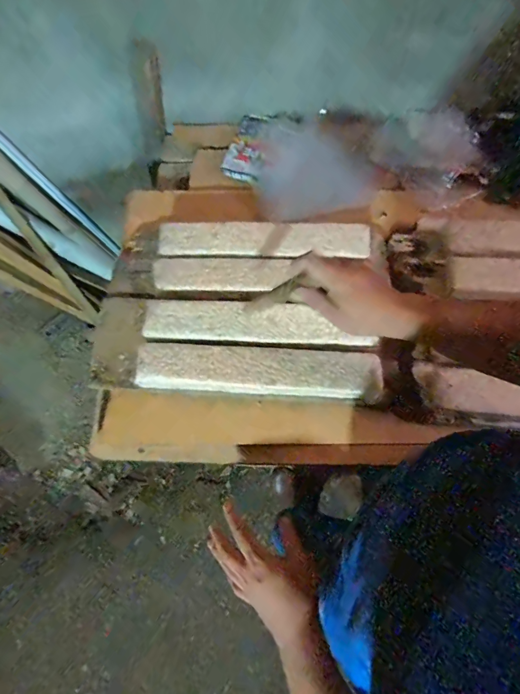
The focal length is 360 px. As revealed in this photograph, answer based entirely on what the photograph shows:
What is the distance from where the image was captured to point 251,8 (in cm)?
64.3

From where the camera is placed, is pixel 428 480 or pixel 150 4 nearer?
pixel 428 480

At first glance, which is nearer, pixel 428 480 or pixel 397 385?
pixel 428 480

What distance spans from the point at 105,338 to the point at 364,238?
482 mm

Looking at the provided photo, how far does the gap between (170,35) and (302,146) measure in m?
0.327

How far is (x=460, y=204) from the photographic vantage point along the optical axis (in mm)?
732

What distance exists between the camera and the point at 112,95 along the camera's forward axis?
78.6cm

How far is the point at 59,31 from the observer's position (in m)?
0.661

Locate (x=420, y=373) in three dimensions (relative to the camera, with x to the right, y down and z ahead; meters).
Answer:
(0.256, 0.043, 0.569)

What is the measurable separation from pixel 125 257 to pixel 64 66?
0.416 metres

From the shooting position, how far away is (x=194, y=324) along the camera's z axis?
1.865 ft

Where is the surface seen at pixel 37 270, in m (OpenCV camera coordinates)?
(-0.728, -0.248, 1.167)

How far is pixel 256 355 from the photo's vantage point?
55.0 centimetres

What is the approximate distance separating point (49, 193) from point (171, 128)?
45.7cm

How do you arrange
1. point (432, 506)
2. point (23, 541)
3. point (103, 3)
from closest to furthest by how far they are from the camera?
point (432, 506) < point (103, 3) < point (23, 541)

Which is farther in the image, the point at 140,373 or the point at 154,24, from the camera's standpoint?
the point at 154,24

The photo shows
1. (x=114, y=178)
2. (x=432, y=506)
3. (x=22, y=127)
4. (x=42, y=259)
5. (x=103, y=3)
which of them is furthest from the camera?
(x=42, y=259)

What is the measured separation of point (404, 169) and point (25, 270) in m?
1.131

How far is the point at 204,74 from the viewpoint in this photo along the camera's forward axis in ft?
2.497

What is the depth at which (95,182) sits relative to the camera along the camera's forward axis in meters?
1.022

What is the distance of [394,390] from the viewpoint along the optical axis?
572 millimetres

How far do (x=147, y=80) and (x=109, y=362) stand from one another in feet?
1.928

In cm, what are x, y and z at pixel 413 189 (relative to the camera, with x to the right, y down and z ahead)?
(31.7, -32.6, 73.9)
